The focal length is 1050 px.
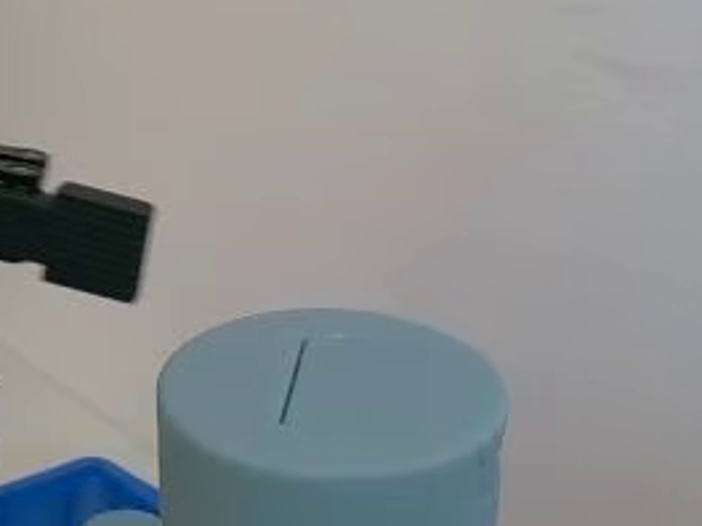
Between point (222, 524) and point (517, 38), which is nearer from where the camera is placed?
point (222, 524)

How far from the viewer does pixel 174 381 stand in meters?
0.131

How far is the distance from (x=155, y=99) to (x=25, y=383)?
266 mm

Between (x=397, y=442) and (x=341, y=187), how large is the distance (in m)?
0.503

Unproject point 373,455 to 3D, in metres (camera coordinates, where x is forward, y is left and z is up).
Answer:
(0.116, -0.002, -0.022)

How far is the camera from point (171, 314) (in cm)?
72.9

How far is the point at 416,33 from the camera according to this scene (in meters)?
0.573

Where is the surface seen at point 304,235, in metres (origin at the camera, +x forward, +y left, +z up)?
(0.641, 0.029, 0.016)

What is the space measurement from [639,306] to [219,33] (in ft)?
1.036

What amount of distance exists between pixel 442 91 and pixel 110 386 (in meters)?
0.370

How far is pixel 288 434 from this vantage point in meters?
0.120

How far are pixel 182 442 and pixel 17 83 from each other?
739 mm

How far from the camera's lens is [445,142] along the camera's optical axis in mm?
569

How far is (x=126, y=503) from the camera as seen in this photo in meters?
0.591

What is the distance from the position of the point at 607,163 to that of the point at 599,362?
98 millimetres

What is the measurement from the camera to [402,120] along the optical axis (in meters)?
0.585

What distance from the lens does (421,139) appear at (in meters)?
0.579

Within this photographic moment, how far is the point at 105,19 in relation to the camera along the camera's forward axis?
729 mm

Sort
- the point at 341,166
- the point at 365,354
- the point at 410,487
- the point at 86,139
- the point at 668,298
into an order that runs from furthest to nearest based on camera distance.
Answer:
the point at 86,139
the point at 341,166
the point at 668,298
the point at 365,354
the point at 410,487

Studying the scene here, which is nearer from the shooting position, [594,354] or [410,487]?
[410,487]

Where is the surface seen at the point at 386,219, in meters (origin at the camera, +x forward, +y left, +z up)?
(0.600, -0.020, 0.024)

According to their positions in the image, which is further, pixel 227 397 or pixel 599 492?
pixel 599 492

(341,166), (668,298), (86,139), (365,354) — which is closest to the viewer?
(365,354)
